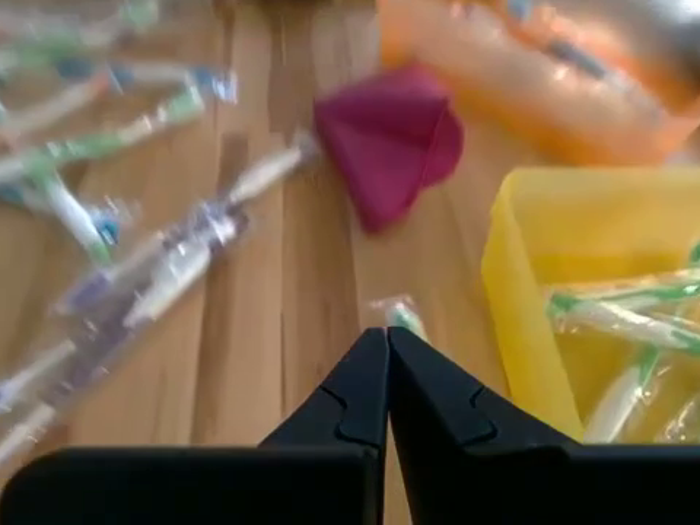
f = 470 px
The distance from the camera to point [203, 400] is 9.3 inches.
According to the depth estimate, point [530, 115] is 13.8 inches from the camera.
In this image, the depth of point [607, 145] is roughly 12.7 inches.
